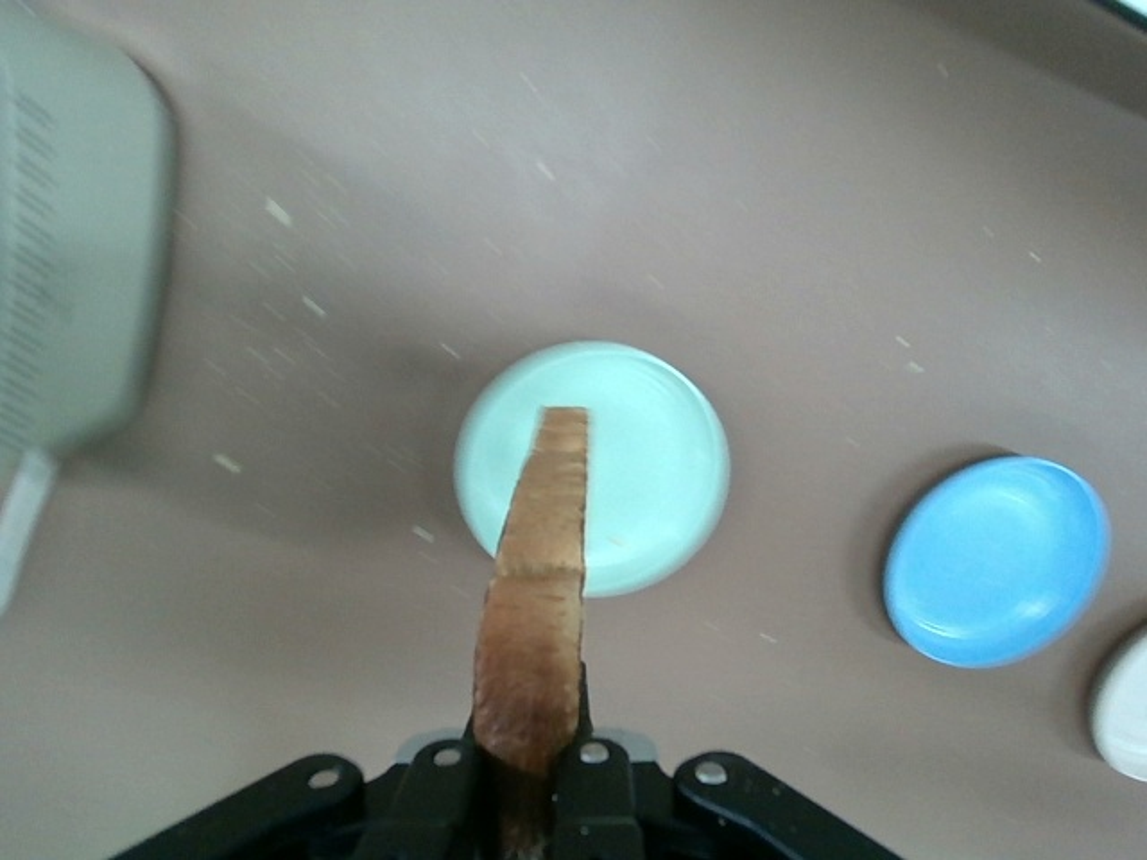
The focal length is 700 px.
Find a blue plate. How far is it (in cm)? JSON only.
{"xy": [997, 559], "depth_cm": 60.4}
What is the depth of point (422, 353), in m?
0.501
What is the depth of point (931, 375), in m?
0.551
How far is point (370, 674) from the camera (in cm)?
57.6
